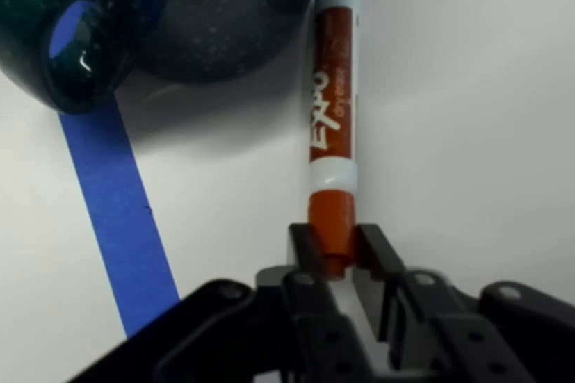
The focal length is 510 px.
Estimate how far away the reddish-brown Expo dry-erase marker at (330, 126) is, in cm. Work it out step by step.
Actual span ≈ 1.6 cm
Opposite edges: (310, 126), (355, 127)
Span in pixels = √((355 - 310)² + (127 - 126)²) = 45 px
Distance from the camera = focal length × actual span / span in pixels = 510 × 1.6 / 45 = 18.1 cm
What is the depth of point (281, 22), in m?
0.180
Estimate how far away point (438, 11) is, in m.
0.219
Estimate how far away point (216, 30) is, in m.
0.160
